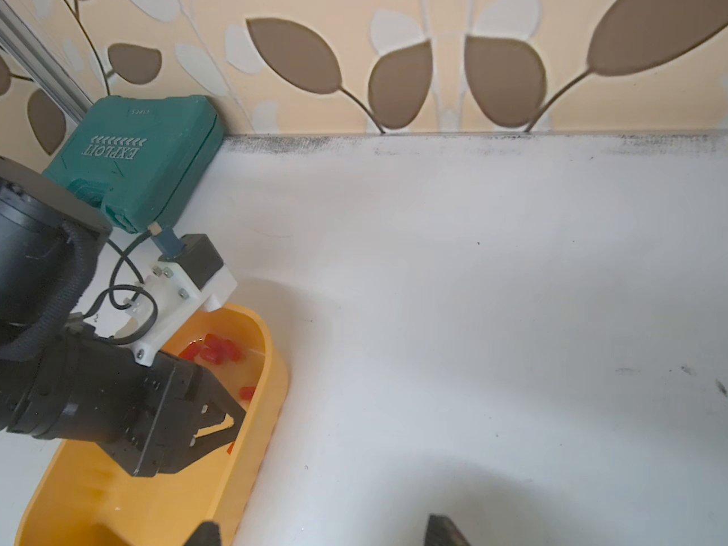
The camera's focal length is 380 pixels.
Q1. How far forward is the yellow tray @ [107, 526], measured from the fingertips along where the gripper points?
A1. Roughly 6.7 inches

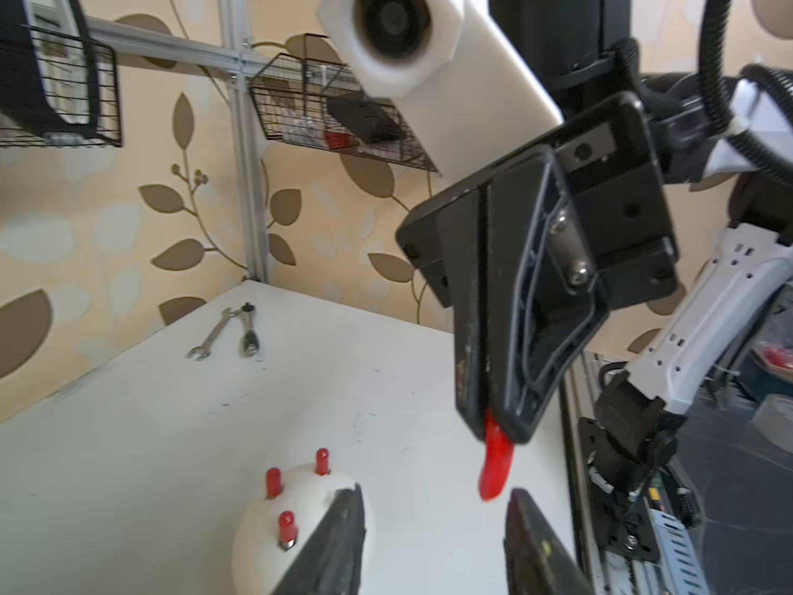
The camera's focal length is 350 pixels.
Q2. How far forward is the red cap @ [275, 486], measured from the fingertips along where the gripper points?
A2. Roughly 5.2 inches

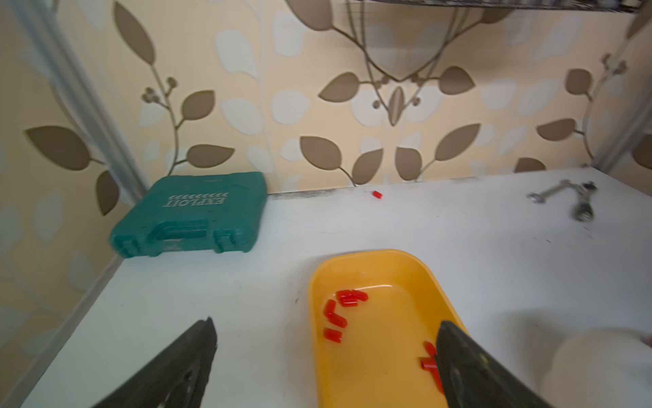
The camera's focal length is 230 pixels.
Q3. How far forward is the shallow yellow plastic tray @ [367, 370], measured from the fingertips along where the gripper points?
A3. Roughly 3.8 inches

